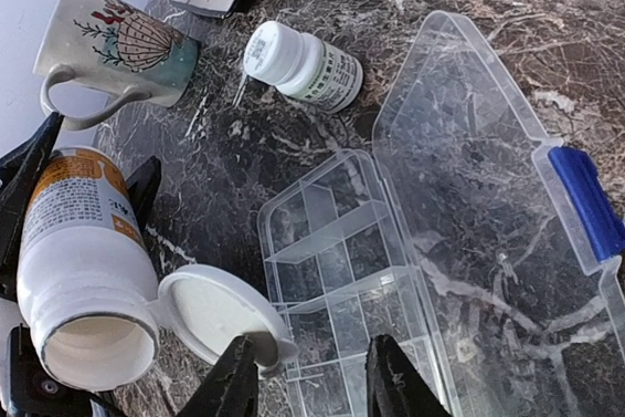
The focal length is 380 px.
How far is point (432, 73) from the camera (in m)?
0.147
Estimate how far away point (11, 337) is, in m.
0.114
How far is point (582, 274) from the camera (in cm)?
9.0
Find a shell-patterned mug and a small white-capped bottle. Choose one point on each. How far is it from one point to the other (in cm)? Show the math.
Shell-patterned mug: at (102, 43), depth: about 26.5 cm
Small white-capped bottle: at (307, 70), depth: about 15.4 cm
Offset in the image plane: about 17.7 cm
Depth offset = 26.5 - 15.4 = 11.1 cm
Distance = sqrt(offset in the image plane^2 + depth offset^2) = sqrt(17.7^2 + 11.1^2) = 20.9 cm
